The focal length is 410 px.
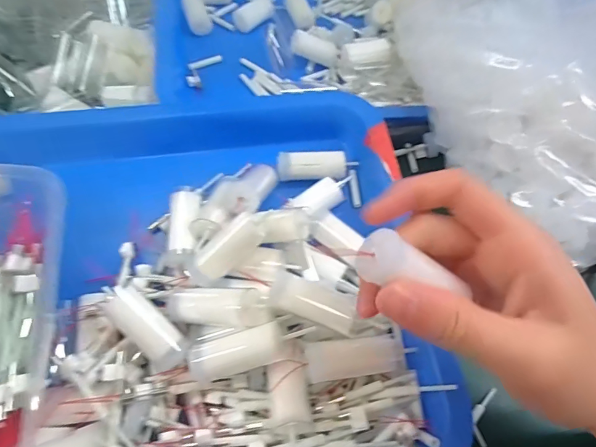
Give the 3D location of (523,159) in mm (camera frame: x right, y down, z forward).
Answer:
(145, -41, 258)

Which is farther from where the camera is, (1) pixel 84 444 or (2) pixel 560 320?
(1) pixel 84 444

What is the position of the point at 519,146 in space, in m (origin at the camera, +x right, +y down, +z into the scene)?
(0.143, -0.049, 0.259)

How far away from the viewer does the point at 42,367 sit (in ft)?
0.72

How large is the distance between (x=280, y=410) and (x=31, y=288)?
0.478 feet

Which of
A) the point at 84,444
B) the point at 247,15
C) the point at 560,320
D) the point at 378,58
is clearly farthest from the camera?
the point at 247,15

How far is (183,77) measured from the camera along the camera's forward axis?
36.2 centimetres

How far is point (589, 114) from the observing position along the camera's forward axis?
243 millimetres

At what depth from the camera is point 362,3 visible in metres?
0.44

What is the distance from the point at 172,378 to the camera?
0.765ft

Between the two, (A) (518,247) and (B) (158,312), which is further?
(B) (158,312)

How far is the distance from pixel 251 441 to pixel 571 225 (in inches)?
8.85

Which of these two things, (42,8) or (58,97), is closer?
(58,97)

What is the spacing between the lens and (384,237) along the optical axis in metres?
0.15

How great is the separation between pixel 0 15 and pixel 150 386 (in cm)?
40.4

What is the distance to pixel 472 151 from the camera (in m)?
0.28

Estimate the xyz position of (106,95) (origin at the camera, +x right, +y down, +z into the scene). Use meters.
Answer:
(-0.161, -0.108, 0.362)

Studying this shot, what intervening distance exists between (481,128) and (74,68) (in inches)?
13.04

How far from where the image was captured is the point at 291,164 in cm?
29.6

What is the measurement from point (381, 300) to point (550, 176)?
175 mm

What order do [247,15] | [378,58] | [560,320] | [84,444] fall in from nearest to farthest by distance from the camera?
[560,320], [84,444], [378,58], [247,15]

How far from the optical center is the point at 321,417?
21.6 cm

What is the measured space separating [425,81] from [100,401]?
30.2 centimetres
